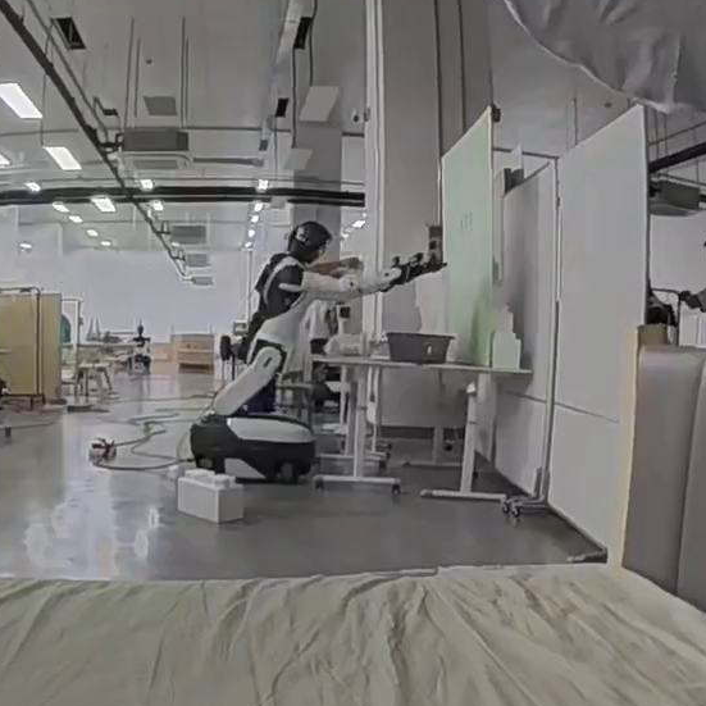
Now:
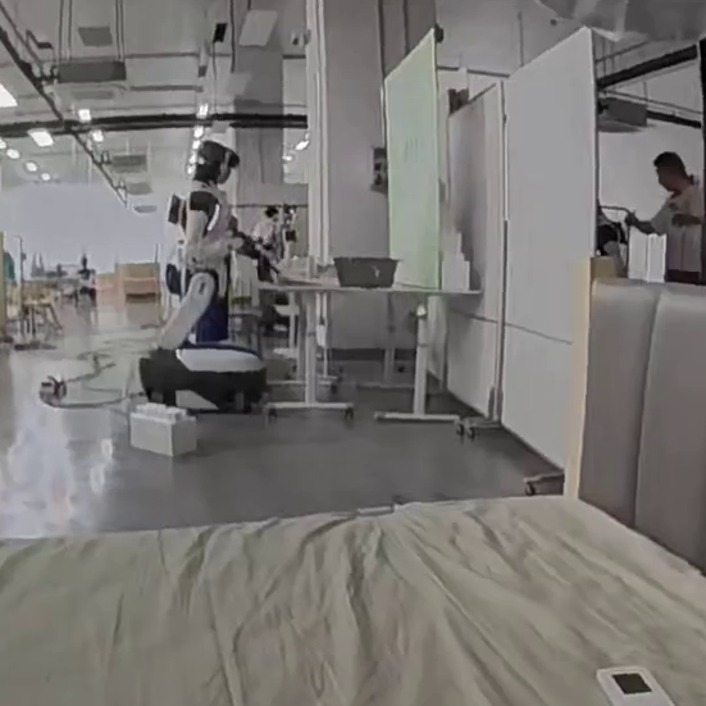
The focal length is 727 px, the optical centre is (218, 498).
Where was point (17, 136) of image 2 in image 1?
[80, 201]
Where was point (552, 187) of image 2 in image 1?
[600, 259]
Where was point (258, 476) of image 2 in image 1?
[302, 545]
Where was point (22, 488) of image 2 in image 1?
[66, 545]
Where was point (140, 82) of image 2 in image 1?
[202, 154]
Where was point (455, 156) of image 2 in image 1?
[509, 236]
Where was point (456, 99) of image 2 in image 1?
[511, 179]
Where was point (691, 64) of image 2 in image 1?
out of view
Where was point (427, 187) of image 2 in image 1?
[480, 264]
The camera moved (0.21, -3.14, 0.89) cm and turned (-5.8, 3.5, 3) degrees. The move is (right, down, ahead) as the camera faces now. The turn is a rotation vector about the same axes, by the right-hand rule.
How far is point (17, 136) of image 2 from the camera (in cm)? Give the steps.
In image 1: (80, 201)
Lens distortion: too large to triangulate
Depth by eye ≈ 668.3 cm
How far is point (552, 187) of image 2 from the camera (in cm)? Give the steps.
In image 1: (600, 259)
Lens distortion: too large to triangulate
Depth by eye ≈ 260.5 cm
